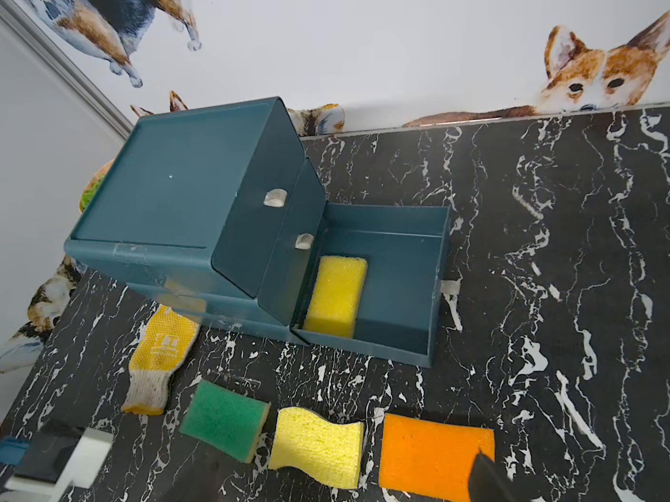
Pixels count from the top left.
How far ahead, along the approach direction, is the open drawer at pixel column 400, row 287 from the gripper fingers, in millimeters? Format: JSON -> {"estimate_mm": 339}
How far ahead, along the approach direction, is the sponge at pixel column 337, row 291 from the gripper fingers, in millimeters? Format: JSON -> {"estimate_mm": 340}
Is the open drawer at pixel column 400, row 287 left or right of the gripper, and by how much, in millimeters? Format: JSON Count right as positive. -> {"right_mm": 74}
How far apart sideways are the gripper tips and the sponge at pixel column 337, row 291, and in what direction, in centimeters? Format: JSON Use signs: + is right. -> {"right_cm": -1.3}
